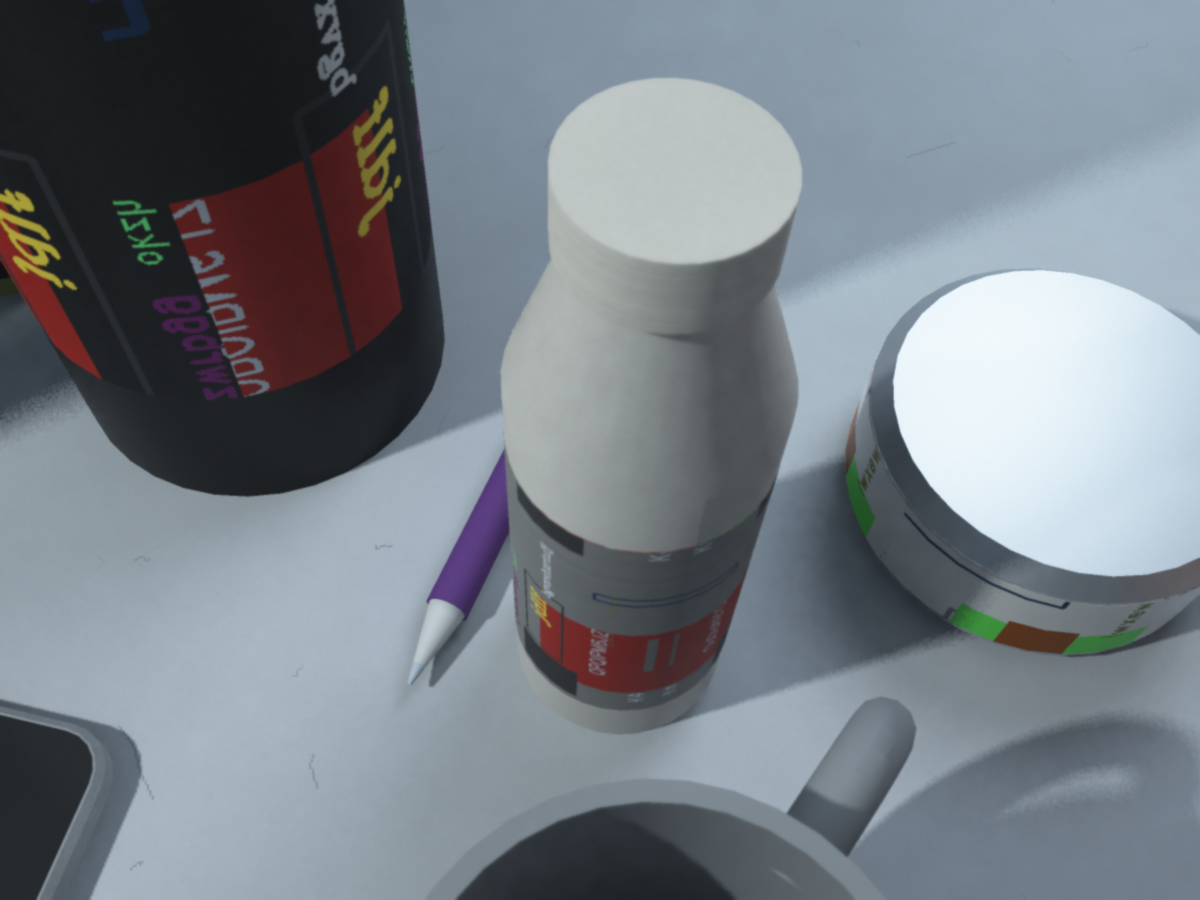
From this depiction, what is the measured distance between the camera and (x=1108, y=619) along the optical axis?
0.798 ft

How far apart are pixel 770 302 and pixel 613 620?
68 mm

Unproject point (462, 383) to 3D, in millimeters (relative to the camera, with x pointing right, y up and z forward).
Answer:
(-34, 16, 296)

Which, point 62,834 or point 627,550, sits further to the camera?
point 62,834

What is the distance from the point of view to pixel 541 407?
16.5 cm

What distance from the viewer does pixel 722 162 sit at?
0.468 ft

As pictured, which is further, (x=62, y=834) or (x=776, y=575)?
(x=776, y=575)

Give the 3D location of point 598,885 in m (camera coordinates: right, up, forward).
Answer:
(0.000, -0.069, 0.192)

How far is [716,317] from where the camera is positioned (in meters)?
0.144

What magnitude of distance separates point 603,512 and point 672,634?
0.045m

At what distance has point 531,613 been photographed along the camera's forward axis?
0.221 m

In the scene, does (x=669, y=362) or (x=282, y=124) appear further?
(x=282, y=124)

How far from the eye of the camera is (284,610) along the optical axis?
0.863 ft

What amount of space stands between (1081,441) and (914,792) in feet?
0.264

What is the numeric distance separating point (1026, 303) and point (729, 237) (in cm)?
15.6

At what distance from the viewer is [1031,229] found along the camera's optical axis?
329 mm

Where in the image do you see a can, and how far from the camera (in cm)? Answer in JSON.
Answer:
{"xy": [1034, 460], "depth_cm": 24.8}

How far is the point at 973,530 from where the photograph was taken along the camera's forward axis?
0.787 feet
